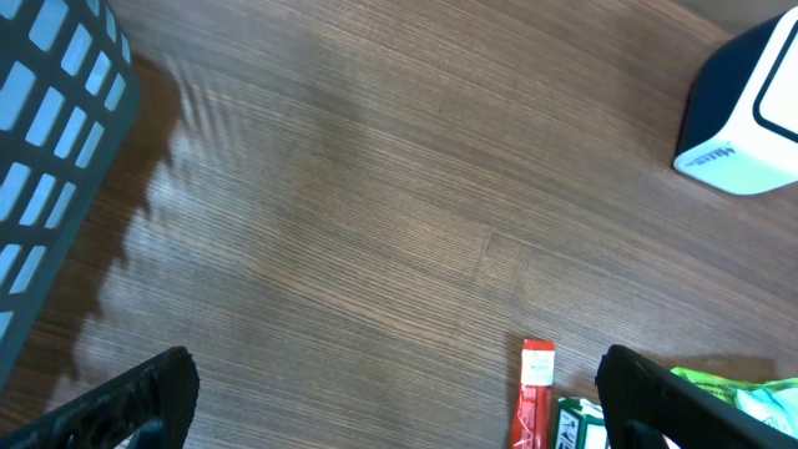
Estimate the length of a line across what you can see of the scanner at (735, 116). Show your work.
Real size ≈ 13.1 cm
Edge pixels: (735, 38), (735, 193)
Apparent size = 193 − 38 = 155 px
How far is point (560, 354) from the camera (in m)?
0.317
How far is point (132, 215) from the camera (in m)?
0.274
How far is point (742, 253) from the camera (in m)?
0.362
